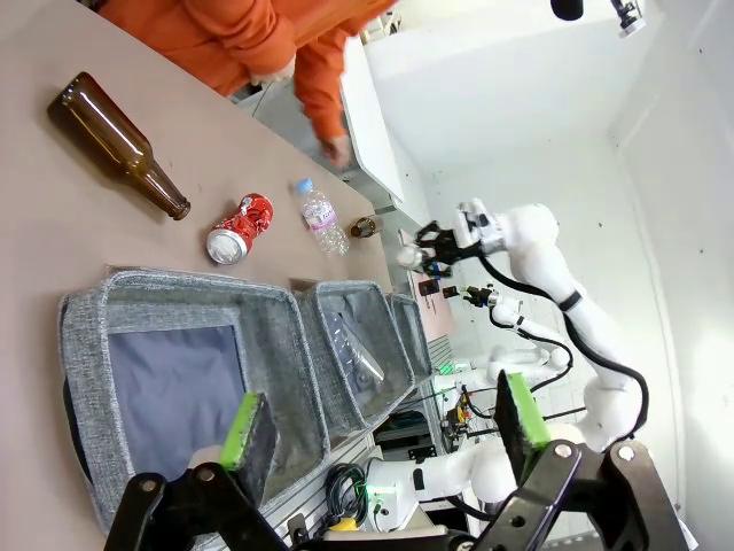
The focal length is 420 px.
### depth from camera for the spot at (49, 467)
about 0.228 m

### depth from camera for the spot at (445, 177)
about 3.558 m

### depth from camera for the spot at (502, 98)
about 2.310 m

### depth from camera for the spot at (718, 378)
about 2.127 m

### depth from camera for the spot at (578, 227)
about 3.119 m

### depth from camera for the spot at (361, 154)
about 1.373 m

